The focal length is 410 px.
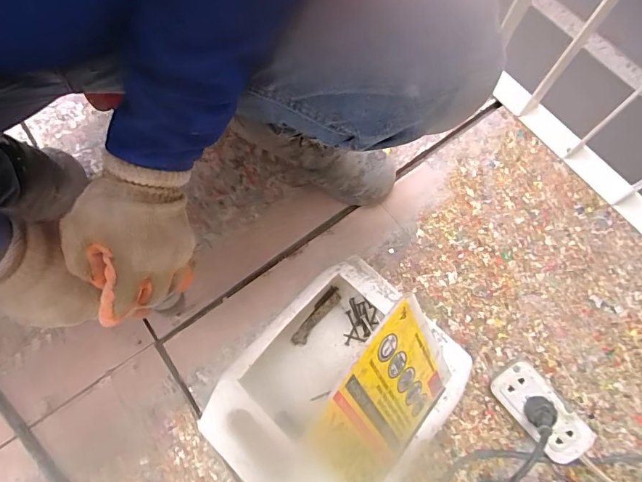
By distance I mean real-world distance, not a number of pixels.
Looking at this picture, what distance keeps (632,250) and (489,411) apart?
0.32 metres

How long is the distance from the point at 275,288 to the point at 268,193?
147 millimetres

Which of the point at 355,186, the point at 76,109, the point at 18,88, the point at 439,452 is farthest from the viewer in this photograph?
the point at 76,109

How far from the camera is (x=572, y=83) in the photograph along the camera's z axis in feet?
4.34

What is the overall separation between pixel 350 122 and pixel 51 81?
10.67 inches

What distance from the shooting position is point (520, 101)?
66.1cm

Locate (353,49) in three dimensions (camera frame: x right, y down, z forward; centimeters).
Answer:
(2.1, -12.4, 26.7)

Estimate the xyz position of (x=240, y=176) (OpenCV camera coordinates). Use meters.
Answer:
(-0.123, -0.099, 0.631)

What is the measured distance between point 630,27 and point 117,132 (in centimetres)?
150.6

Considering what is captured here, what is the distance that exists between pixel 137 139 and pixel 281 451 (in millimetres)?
323

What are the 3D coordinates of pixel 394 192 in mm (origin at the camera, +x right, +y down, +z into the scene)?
(111, -73, 629)

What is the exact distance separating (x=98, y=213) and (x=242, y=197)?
1.051 ft

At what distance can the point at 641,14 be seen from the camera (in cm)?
118.5

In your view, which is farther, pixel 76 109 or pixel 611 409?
pixel 76 109

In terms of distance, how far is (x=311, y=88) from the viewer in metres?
0.29

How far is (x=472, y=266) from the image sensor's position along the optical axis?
58.9cm

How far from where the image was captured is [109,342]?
21.08 inches

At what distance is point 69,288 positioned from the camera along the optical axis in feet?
1.13

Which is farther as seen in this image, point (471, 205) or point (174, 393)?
point (471, 205)

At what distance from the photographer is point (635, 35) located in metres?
1.21

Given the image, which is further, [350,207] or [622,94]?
[622,94]

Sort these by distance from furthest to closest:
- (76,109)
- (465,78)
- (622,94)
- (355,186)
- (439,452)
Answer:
(622,94)
(76,109)
(355,186)
(439,452)
(465,78)

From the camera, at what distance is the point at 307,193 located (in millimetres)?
627
